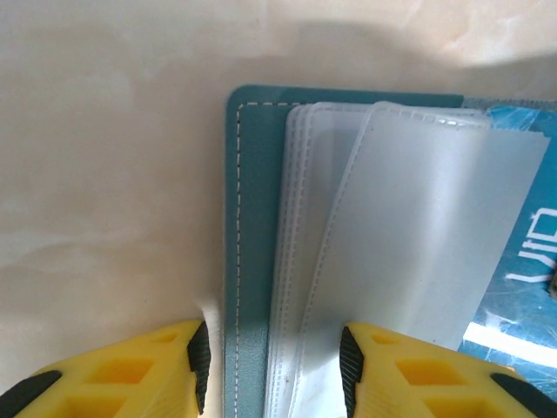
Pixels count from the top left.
Q1. Check whether the distance from the camera to the glossy blue printed card seen at [522, 297] is below 6 centimetres. True or false?
A1. false

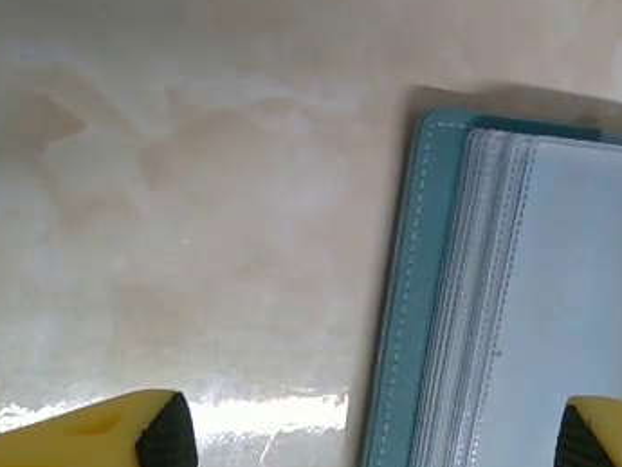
Q2. Check whether the distance from the camera to pixel [211, 27] is below 8 centimetres. True or false?
A2. false

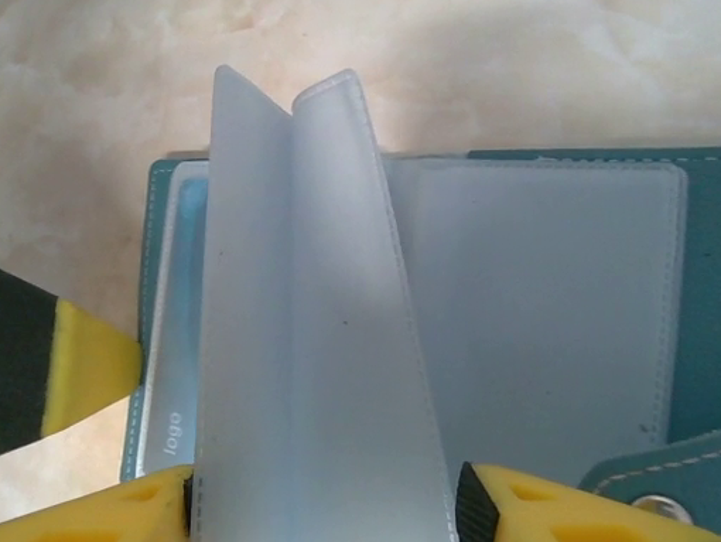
Q3. Check whether the distance from the camera to pixel [699, 231] is below 8.7 centimetres. True or false?
A3. false

